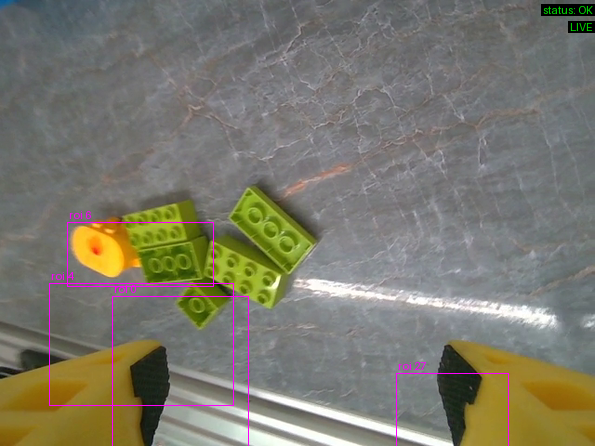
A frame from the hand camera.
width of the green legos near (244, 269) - 37 mm
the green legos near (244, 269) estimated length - 67 mm
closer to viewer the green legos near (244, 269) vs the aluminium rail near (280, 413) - the green legos
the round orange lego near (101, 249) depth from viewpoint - 318 mm
